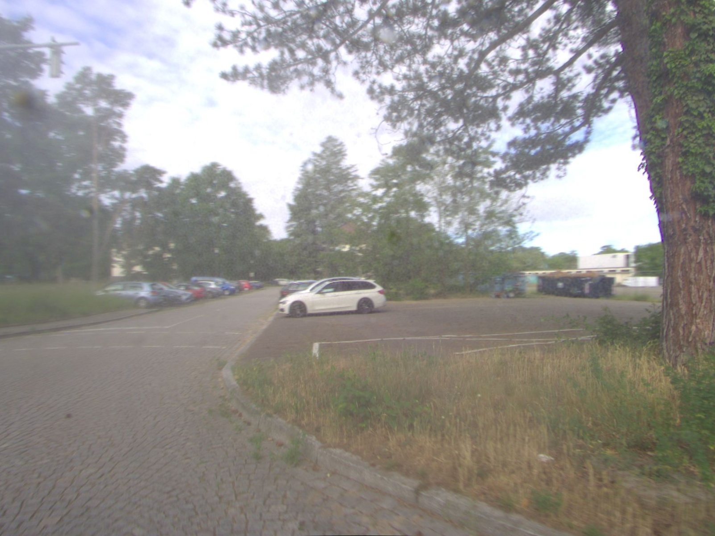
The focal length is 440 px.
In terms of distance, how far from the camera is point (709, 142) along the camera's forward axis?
18.3 feet

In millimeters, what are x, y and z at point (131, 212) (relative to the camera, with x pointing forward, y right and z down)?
(69293, -35659, -8380)

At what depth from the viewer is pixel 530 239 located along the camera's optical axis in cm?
2807

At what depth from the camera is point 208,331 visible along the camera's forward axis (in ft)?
43.8

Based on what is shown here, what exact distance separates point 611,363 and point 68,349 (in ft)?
34.2

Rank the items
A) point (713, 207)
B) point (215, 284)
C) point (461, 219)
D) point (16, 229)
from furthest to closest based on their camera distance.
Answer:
point (215, 284) > point (461, 219) > point (16, 229) > point (713, 207)

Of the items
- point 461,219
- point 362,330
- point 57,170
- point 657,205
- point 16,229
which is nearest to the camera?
point 657,205

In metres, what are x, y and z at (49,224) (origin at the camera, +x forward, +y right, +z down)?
(22.68, -15.89, -2.15)

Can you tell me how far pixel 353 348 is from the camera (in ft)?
30.7

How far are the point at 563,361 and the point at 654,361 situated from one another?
3.78 feet

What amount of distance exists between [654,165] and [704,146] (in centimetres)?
62

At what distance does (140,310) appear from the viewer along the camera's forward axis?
21303mm

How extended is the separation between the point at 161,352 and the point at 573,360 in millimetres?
7947

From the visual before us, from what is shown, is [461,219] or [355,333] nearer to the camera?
[355,333]

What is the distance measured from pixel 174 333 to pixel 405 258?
18.1 metres

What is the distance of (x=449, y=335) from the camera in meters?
11.1

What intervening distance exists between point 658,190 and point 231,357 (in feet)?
25.7

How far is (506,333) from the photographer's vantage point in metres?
11.1

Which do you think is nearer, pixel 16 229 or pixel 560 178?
pixel 560 178

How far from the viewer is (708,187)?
5457 millimetres

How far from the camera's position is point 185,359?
333 inches

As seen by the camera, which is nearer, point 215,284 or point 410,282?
point 410,282

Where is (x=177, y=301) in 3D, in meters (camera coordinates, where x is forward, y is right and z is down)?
(26.96, -11.08, 1.96)
